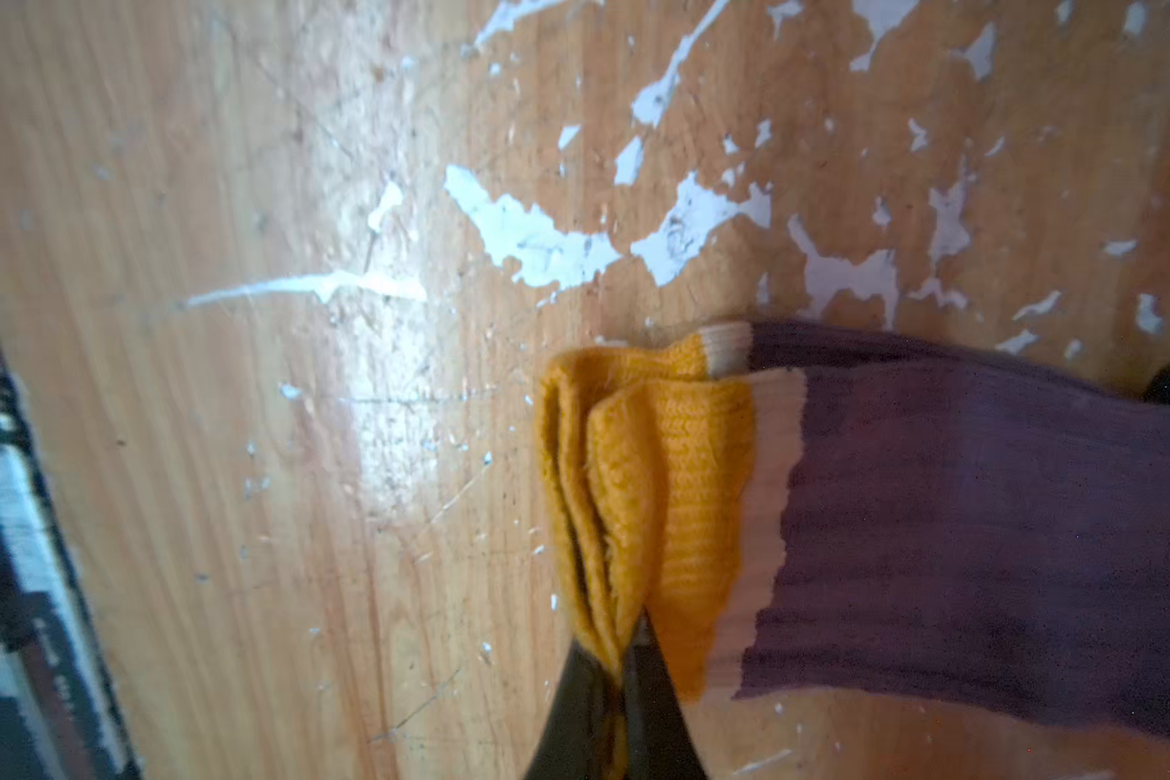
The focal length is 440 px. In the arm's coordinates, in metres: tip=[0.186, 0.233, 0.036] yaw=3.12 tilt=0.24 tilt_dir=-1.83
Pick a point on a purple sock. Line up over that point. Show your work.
Purple sock: at (953, 517)
Spot straight below the gripper: (604, 561)
Error right in the image ≈ 0.092 m
Error up in the image ≈ 0.011 m
Image right, in the arm's axes = (cos(yaw), sin(yaw)) = (cos(3.12), sin(3.12)) = (-1.000, 0.022)
Image up, in the arm's axes = (-sin(yaw), cos(yaw)) = (-0.022, -1.000)
Move = error right × image right + error up × image up = 0.092 × (-1.000, 0.022) + 0.011 × (-0.022, -1.000) = (-0.092, -0.009) m
New position = tip + move = (0.186, 0.233) + (-0.092, -0.009) = (0.094, 0.224) m
Length of the move = √((-0.092)² + (-0.009)²) = 0.092 m
Already lined up (within 0.02 m)? 0.092 ≥ 0.02, so no
